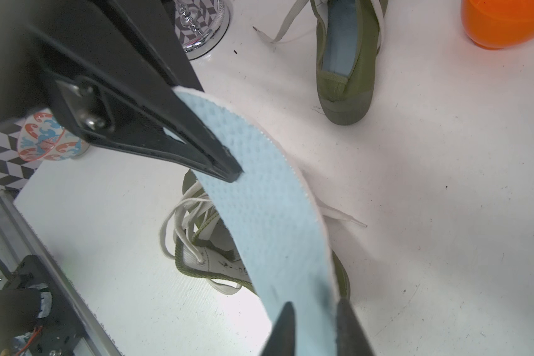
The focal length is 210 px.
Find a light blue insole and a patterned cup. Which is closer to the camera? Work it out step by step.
Light blue insole: at (342, 29), depth ≈ 26.2 cm
Patterned cup: at (46, 141), depth ≈ 36.5 cm
Compare the depths: 26.2 < 36.5
Closer: light blue insole
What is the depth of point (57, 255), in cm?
36.1
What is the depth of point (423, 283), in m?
0.216
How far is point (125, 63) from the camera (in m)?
0.081
